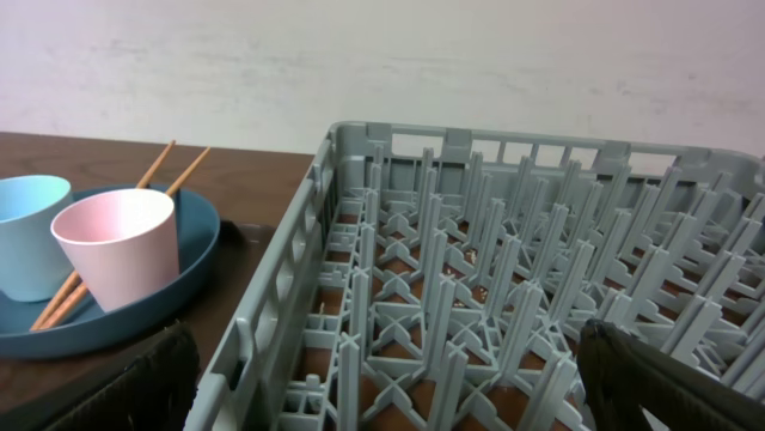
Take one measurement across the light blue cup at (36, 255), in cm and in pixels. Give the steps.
Physical span ≈ 10.2 cm
Edges: (36, 175), (36, 301)
Apparent span = 301 − 175 = 126 px
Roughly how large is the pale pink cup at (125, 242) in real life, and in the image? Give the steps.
Physical span ≈ 8.8 cm
Edges: (101, 194), (151, 293)
Apparent span = √((151 − 101)² + (293 − 194)²) = 111 px
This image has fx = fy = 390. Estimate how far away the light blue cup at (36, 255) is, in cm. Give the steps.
Distance from the camera = focal length × physical span / apparent span = 390 × 10.2 / 126 = 31.6 cm
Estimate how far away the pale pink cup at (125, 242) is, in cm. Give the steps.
Distance from the camera = focal length × physical span / apparent span = 390 × 8.8 / 111 = 30.9 cm
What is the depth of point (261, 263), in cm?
22.7
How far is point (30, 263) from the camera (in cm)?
29.0
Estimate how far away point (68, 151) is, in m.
0.579
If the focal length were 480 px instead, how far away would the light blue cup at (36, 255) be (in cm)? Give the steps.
Distance from the camera = focal length × physical span / apparent span = 480 × 10.2 / 126 = 38.9 cm
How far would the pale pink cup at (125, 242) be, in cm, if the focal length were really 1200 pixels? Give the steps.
Distance from the camera = focal length × physical span / apparent span = 1200 × 8.8 / 111 = 95.1 cm
